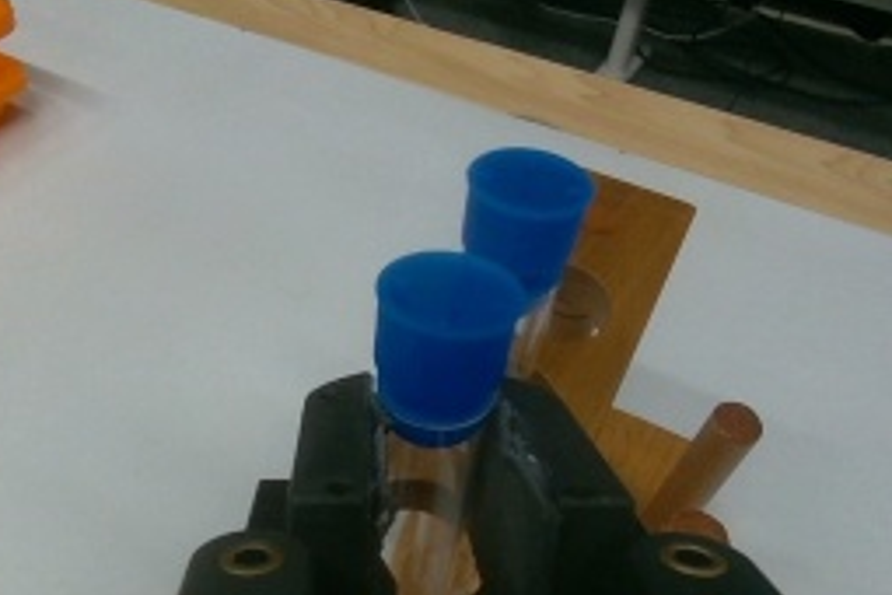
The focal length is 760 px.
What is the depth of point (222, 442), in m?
0.225
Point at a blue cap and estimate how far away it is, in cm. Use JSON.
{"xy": [452, 302], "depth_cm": 7.3}
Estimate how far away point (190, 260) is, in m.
0.275
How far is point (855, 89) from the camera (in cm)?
159.8
